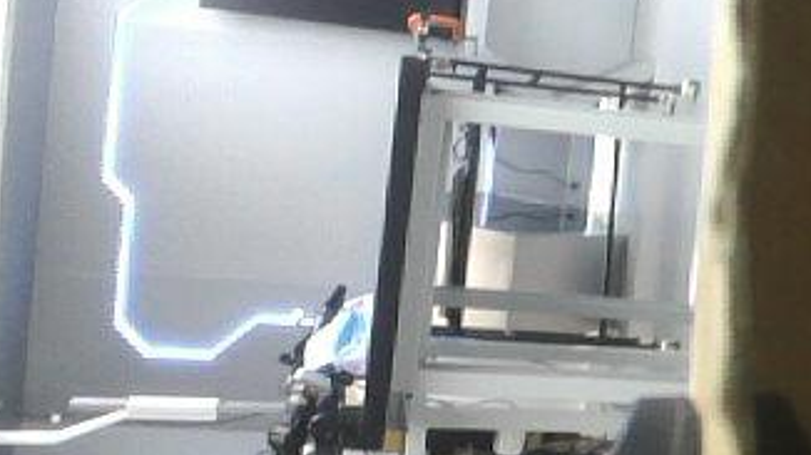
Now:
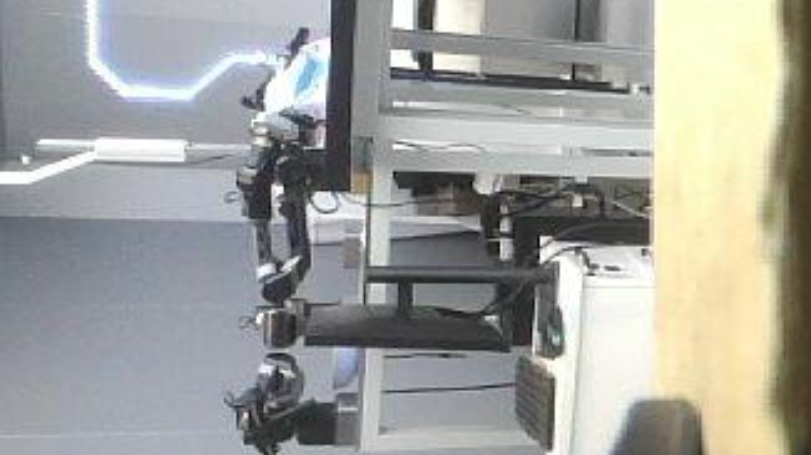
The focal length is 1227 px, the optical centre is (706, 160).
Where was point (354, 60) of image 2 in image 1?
[398, 316]
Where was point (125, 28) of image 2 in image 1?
[154, 289]
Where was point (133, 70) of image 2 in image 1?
[155, 331]
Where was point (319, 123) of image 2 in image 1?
[358, 378]
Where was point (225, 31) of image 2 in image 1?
[253, 290]
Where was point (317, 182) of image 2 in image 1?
[350, 441]
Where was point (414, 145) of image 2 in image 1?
[443, 402]
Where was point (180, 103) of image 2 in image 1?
[200, 363]
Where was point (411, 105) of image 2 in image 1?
[444, 360]
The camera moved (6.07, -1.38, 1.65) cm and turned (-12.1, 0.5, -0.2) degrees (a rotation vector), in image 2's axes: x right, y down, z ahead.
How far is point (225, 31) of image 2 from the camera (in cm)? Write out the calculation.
Same point in image 1: (253, 290)
Lens distortion: small
With the camera's turn undone = (253, 290) rotated by (12.1, -0.5, 0.2) degrees = (241, 28)
Shift in x = 241 - 225 = 16 px
Pixels from centre = 241 - 706 = -465 px
Depth = (focal length * move right - pixels from centre * move ahead) / shift = (1227 * 6.07 - (-465) * 1.65) / 16 = (7447.89 - (-767.25)) / 16 = 8215.14 / 16 = 513.4 cm
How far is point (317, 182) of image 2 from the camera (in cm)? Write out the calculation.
Same point in image 1: (350, 441)
Lens distortion: small
With the camera's turn undone = (350, 441) rotated by (12.1, -0.5, 0.2) degrees = (347, 176)
Shift in x = 347 - 317 = 30 px
Pixels from centre = 347 - 706 = -359 px
Depth = (focal length * move right - pixels from centre * move ahead) / shift = (1227 * 6.07 - (-359) * 1.65) / 30 = (7447.89 - (-592.35)) / 30 = 8040.24 / 30 = 268.0 cm
